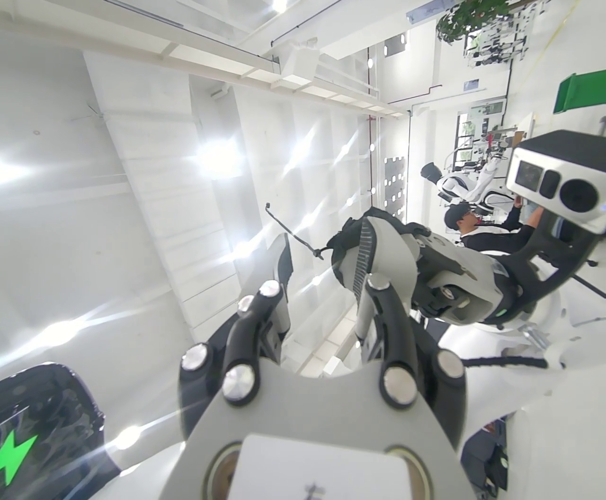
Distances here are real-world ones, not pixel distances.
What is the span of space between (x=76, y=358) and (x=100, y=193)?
75.26 inches

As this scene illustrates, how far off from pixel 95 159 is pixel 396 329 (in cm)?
351.1

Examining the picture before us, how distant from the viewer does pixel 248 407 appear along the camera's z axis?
0.06 m

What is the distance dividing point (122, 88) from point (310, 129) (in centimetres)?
334.8

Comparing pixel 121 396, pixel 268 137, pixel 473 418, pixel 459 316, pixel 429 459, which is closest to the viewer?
pixel 429 459

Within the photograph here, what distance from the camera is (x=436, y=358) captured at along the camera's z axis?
7.1cm

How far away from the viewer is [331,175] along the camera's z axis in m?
5.63

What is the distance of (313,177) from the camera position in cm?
510.0

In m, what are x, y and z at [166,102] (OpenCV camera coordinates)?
(-1.866, -1.590, 2.550)

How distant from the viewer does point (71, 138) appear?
2181 mm

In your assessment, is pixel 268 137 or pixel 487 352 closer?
pixel 487 352

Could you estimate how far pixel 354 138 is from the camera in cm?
620.9

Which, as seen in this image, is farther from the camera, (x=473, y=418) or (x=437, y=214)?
(x=437, y=214)

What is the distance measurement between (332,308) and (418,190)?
4399mm

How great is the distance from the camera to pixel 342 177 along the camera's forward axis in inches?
235.65

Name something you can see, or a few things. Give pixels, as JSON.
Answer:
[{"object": "zip tie", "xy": [292, 231]}]

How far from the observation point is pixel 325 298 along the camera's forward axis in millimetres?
5982

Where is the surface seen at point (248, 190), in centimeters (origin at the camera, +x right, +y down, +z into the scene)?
(-126.5, -75.0, 367.5)
